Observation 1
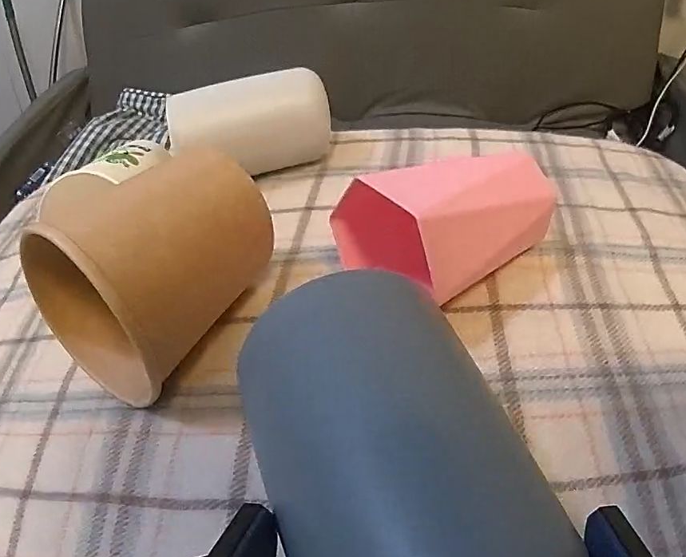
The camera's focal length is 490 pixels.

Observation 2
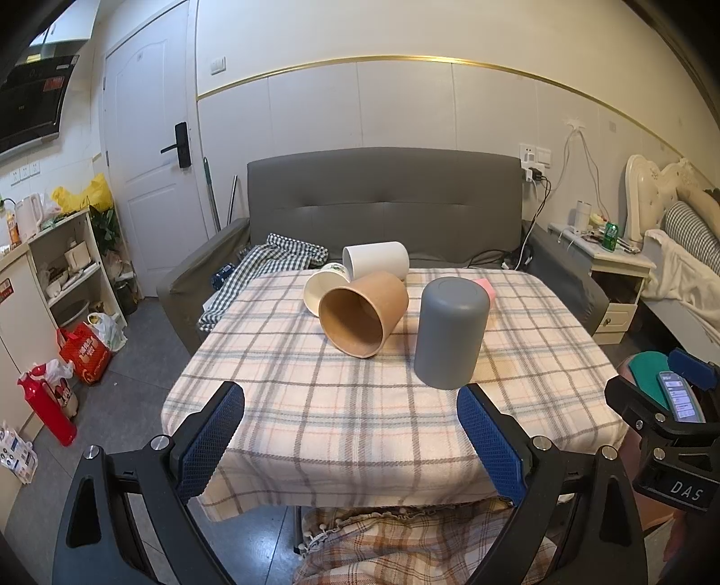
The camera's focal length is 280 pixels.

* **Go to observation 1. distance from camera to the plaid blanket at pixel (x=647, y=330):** 20 cm
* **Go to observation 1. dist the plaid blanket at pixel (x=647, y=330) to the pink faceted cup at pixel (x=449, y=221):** 11 cm
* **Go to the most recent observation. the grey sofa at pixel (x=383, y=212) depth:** 101 cm
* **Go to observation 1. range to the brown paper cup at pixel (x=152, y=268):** 17 cm
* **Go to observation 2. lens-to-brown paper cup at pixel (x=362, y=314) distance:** 37 cm
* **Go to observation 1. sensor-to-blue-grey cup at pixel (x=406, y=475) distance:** 9 cm
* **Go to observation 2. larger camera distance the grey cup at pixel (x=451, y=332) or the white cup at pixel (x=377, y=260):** the white cup
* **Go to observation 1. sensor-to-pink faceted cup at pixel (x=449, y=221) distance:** 18 cm
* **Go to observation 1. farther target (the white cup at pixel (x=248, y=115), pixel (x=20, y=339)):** the white cup at pixel (x=248, y=115)
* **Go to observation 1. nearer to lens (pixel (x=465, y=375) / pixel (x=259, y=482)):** pixel (x=465, y=375)
